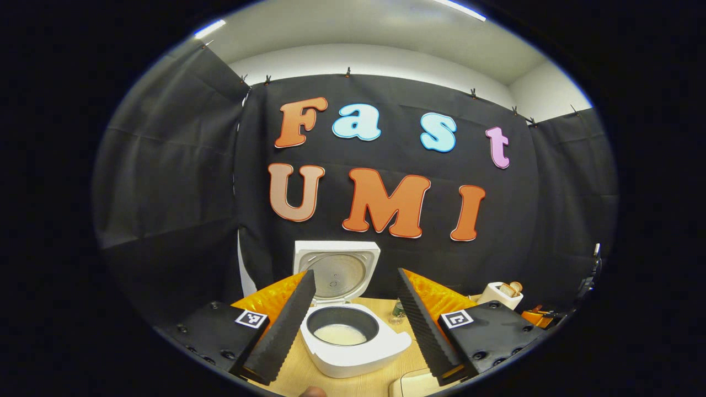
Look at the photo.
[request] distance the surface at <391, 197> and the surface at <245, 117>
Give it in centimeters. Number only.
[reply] 96.6
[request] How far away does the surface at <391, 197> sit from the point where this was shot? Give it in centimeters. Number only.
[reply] 71.6
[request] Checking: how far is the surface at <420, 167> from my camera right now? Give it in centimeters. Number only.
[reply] 70.6
